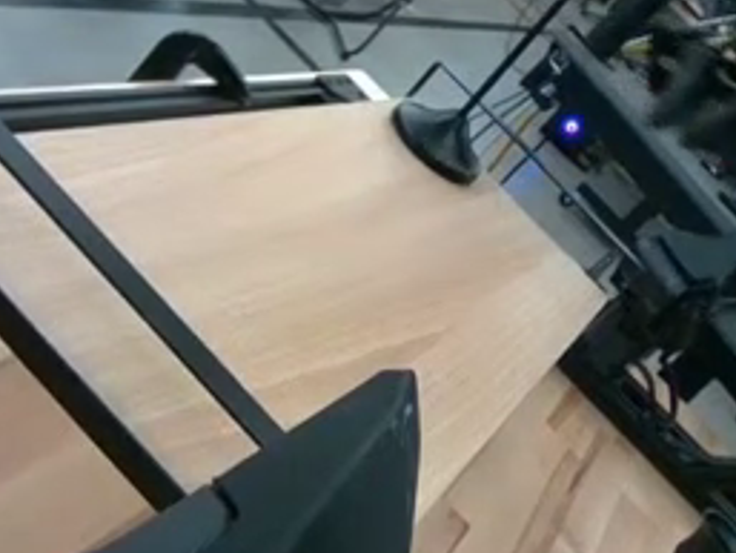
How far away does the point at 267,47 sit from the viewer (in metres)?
2.641

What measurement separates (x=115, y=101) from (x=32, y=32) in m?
1.576

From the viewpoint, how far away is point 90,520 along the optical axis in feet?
1.272

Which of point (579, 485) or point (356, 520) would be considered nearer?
point (356, 520)

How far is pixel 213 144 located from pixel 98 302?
0.449 feet

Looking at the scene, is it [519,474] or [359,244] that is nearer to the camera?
[359,244]

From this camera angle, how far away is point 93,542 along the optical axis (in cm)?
38.1

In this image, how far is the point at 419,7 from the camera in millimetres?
3393

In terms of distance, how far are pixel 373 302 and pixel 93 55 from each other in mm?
1887

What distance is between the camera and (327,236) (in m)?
0.433

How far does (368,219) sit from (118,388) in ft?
0.652

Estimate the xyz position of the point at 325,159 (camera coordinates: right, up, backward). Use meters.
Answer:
(-0.020, 0.059, -0.478)

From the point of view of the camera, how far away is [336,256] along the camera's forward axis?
42.6 centimetres

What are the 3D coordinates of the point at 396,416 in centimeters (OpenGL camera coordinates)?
(0.3, -1.4, -9.4)

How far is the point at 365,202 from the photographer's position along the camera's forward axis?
472 mm

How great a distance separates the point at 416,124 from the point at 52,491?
283mm

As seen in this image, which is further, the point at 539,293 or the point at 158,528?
the point at 539,293

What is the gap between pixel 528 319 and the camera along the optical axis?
484 millimetres

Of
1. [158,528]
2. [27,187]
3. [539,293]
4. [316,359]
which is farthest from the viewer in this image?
[539,293]

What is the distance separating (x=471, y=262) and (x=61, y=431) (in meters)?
0.210

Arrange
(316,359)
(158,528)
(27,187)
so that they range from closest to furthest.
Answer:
(158,528), (27,187), (316,359)

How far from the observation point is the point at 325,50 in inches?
111.58

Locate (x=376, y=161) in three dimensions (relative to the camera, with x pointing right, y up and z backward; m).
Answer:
(0.006, 0.062, -0.507)
